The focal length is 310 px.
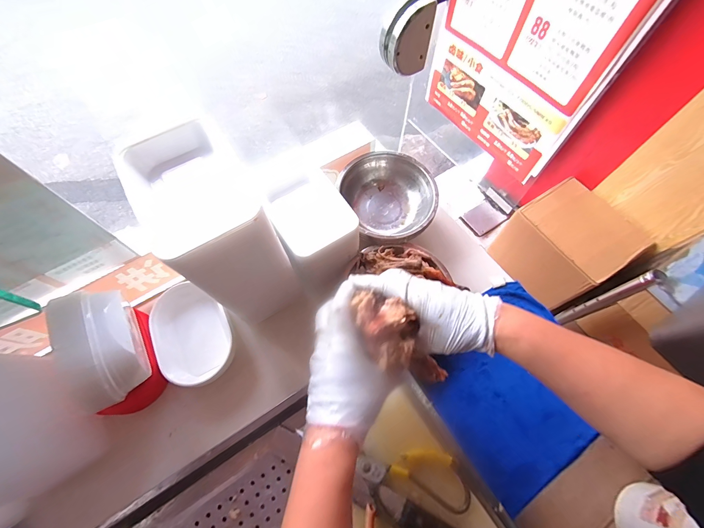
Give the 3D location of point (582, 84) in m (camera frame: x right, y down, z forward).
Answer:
(0.743, -0.579, 0.984)

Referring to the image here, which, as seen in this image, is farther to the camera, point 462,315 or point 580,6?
point 580,6

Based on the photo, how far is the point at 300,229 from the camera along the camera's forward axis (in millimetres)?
518

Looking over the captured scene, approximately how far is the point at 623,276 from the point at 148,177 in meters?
1.64

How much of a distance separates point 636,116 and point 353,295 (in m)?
1.30

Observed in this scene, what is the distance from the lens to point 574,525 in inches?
43.21

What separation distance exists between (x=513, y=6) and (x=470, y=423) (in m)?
1.29

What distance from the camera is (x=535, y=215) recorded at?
118.3cm

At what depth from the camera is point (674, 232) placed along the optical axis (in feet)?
3.51

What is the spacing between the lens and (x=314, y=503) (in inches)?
10.00

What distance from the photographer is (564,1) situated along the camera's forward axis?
0.90 m

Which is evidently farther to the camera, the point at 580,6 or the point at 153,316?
the point at 580,6

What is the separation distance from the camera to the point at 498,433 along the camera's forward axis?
49.3 cm

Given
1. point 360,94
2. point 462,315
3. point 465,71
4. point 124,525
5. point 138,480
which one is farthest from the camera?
point 360,94

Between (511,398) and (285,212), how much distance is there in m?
0.49

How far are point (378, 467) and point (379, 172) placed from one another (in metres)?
0.51

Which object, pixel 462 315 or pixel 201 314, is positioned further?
pixel 201 314

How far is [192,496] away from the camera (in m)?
0.42

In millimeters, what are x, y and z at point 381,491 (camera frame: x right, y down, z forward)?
(39, 300, 402)

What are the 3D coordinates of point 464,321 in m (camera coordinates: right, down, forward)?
(0.116, 0.059, 0.313)

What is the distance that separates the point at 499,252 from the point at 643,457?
3.817 ft

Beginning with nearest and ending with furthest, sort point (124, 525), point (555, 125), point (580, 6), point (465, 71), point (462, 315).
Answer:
point (462, 315) → point (124, 525) → point (580, 6) → point (555, 125) → point (465, 71)

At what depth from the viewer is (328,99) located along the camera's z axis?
2324 mm
